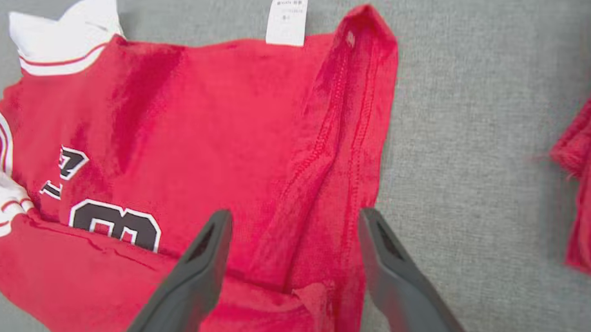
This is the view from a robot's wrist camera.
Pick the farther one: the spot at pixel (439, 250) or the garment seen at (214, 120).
The garment seen at (214, 120) is further.
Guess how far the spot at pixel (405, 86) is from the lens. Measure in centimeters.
It's roughly 17.8 centimeters from the lens.
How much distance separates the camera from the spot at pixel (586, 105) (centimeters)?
That's 13.7 centimeters.
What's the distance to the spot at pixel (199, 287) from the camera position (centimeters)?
Roughly 7.6 centimeters.
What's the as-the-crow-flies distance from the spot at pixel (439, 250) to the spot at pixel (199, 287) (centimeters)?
Looks like 11.9 centimeters.
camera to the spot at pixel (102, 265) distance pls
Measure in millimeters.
The camera is 200 millimeters from the spot at pixel (102, 265).
